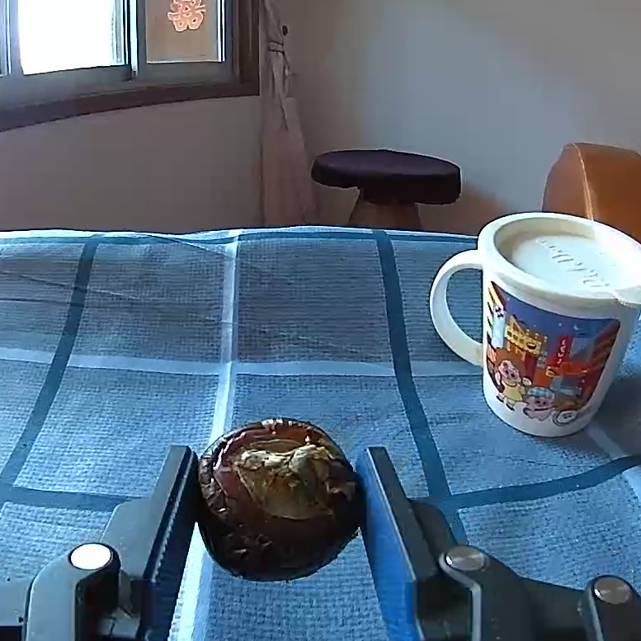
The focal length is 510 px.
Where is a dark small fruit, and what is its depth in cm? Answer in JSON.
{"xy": [283, 496], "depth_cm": 10.2}
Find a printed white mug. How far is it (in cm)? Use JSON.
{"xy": [567, 284], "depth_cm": 20.5}
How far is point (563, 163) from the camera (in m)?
1.25
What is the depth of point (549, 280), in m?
0.21
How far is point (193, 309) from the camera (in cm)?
31.9
